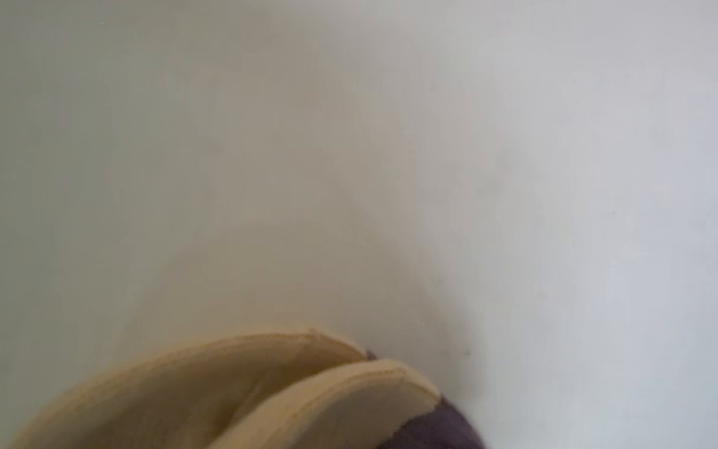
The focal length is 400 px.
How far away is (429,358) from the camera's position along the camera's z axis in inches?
4.15

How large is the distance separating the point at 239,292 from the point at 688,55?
6.66 inches

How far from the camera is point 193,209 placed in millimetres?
96

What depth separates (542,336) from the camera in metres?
0.112

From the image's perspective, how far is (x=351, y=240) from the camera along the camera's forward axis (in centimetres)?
10.2

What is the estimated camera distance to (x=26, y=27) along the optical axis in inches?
3.64

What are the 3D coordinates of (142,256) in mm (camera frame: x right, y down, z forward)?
(-43, 7, 93)

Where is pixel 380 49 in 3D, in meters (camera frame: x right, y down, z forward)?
(0.007, -0.042, 0.107)

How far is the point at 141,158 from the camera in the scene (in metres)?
0.094

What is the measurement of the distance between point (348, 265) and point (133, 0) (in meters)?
0.068

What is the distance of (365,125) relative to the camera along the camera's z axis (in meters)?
0.105

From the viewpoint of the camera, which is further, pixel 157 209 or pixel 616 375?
pixel 616 375

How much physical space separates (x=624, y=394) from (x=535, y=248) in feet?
0.195

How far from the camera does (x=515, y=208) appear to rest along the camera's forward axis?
0.369ft

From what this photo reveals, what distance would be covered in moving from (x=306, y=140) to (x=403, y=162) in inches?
0.96

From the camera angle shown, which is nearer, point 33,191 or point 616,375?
point 33,191

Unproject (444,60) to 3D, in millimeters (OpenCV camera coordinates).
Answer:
(24, -42, 111)

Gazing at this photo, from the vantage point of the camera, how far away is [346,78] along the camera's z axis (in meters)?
0.105

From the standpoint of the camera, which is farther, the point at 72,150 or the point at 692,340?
the point at 692,340
